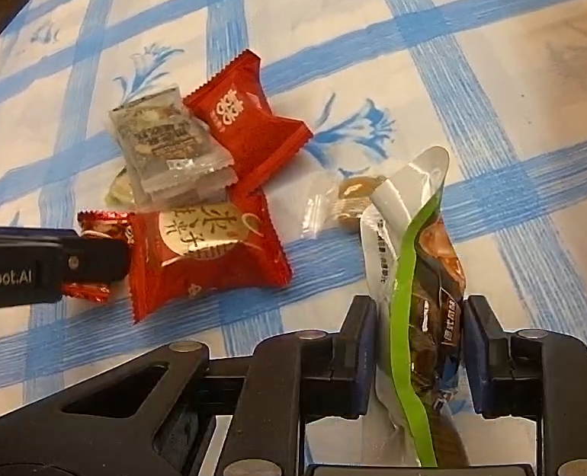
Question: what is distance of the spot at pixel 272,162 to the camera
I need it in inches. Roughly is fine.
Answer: 10 in

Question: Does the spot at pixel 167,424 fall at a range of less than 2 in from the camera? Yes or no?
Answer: No

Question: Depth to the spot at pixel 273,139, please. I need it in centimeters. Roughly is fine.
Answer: 25 cm

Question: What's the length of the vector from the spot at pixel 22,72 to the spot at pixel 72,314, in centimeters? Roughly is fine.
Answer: 25 cm

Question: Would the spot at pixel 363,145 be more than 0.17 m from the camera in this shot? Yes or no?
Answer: Yes

